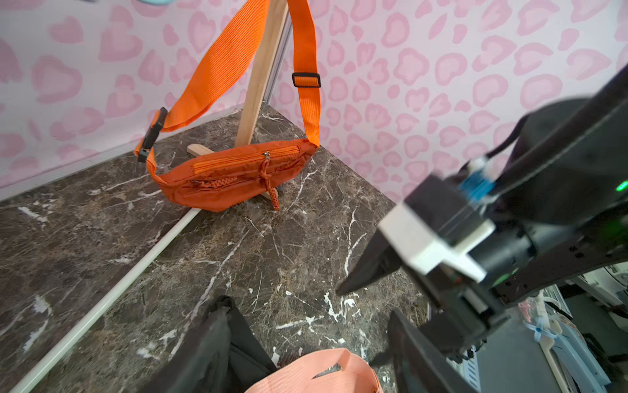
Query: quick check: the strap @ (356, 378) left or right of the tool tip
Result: Right, no doubt.
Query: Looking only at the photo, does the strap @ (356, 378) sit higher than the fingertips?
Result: No.
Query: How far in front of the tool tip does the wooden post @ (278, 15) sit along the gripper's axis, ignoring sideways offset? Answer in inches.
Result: About 12.2 in along the axis.
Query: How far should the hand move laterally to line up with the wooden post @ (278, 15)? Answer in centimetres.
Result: Something like 3.9 cm left.
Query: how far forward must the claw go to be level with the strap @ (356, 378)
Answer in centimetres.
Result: Around 13.3 cm to go.
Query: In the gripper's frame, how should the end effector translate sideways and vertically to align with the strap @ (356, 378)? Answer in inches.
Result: Shift 3.2 in right and 12.9 in down.
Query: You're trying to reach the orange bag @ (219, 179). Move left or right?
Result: That's left.
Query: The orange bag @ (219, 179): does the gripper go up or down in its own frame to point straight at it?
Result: Shift down.
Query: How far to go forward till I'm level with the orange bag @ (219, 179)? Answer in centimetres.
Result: Looks like 31.8 cm.
